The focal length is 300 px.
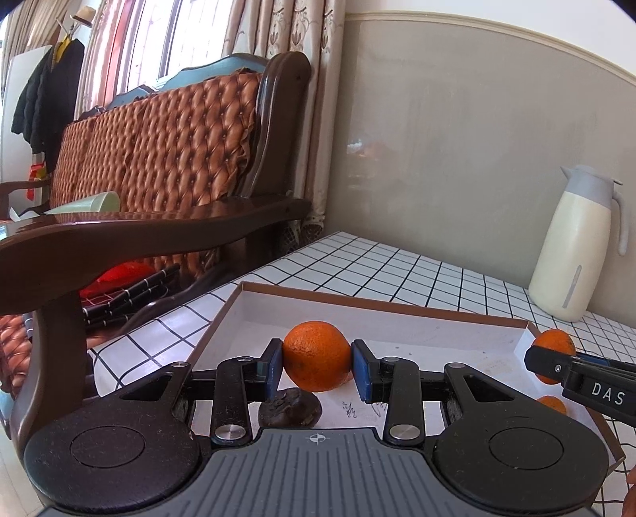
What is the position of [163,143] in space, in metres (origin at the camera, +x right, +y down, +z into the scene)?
(-0.391, -0.334, 0.626)

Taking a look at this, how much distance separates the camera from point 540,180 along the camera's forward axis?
452 mm

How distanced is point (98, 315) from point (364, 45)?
77.8 centimetres

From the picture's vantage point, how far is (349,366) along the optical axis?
0.452 feet

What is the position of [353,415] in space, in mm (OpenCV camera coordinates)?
(26, 106, 207)

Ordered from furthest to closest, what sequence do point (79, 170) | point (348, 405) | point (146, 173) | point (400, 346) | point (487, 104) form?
1. point (79, 170)
2. point (146, 173)
3. point (487, 104)
4. point (400, 346)
5. point (348, 405)

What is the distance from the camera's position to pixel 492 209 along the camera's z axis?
523mm

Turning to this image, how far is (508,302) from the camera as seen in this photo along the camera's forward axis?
1.423 ft

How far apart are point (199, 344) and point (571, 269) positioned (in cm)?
53.0

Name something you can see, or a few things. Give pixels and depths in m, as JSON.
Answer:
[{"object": "shallow box", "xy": [398, 324], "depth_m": 0.288}, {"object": "dark wooden sofa", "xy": [159, 159], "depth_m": 0.630}]

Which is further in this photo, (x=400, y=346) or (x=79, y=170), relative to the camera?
(x=79, y=170)

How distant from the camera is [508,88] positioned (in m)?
0.423

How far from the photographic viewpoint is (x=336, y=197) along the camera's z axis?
0.685 m

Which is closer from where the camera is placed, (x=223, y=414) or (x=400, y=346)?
(x=223, y=414)

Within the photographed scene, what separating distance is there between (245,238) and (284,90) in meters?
0.310

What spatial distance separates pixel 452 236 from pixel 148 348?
579mm

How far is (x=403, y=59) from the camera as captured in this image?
1.656 feet

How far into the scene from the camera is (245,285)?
0.286 meters
